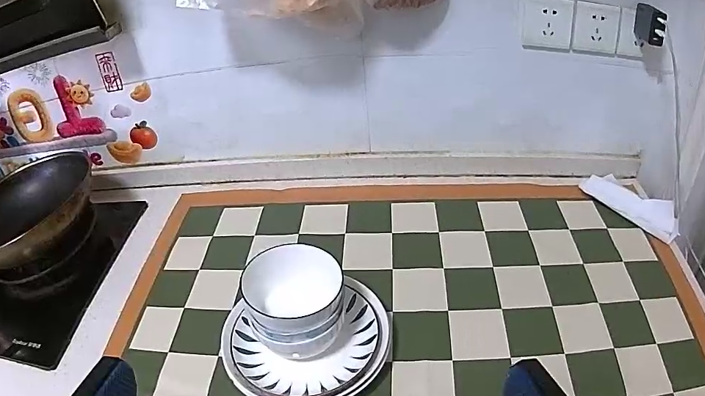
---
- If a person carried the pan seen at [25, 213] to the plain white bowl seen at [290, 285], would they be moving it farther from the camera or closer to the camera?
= closer
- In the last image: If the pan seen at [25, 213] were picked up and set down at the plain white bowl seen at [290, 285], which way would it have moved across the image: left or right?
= right
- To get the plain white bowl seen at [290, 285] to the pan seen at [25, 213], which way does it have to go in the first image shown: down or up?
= up
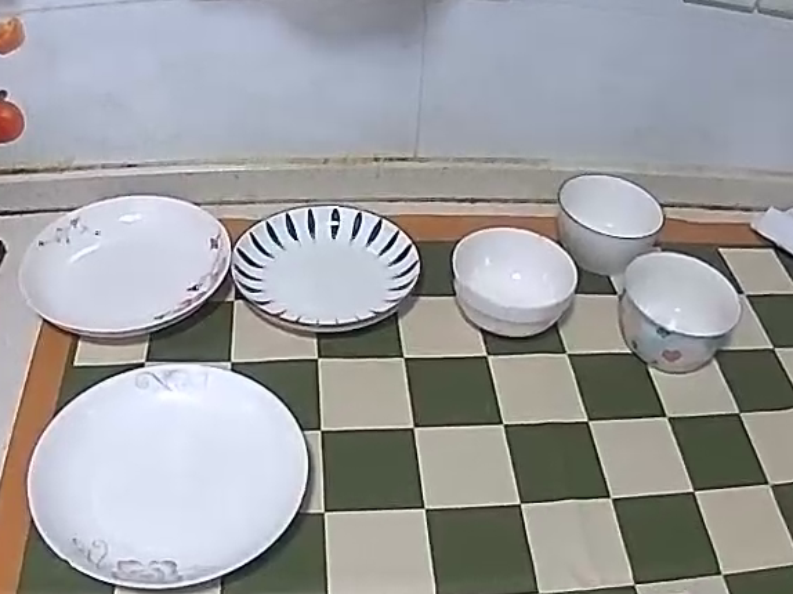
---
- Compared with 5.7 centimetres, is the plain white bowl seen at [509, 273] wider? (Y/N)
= Y
